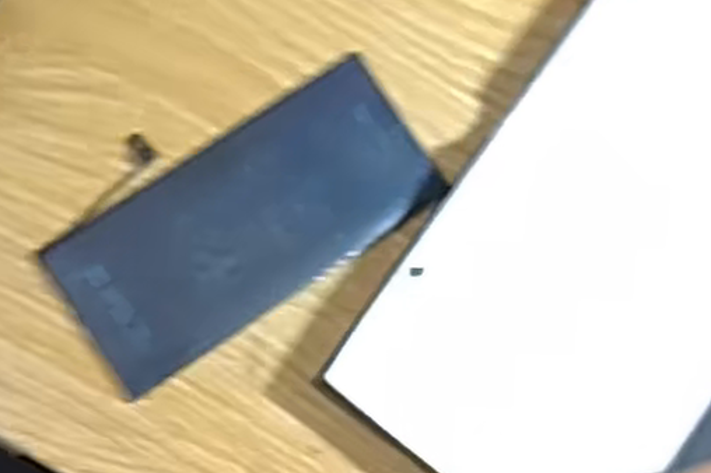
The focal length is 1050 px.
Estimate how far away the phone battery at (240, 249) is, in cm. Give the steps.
Edge pixels: (81, 331), (404, 121)
Real span: about 10.8 cm
Span in the image = sqrt((404 - 81)^2 + (331 - 121)^2) = 385 px
Depth = focal length * real span / span in the image = 1050 * 10.8 / 385 = 29.5 cm
